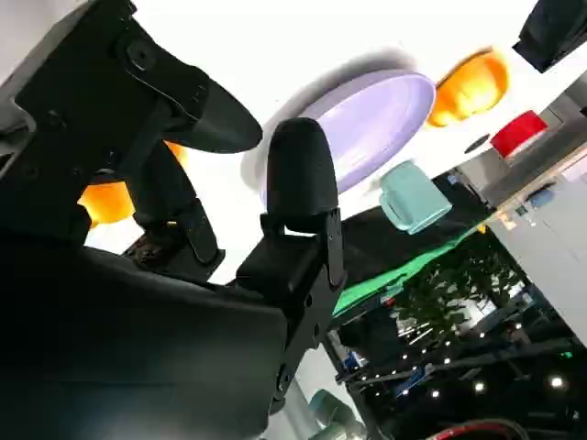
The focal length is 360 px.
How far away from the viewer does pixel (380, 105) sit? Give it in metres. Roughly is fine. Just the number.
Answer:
0.35
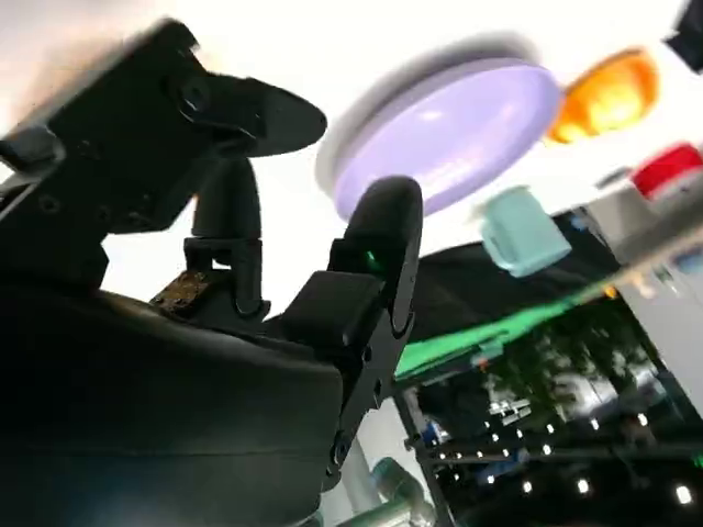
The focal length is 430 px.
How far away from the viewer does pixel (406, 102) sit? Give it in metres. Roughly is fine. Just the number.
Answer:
0.26
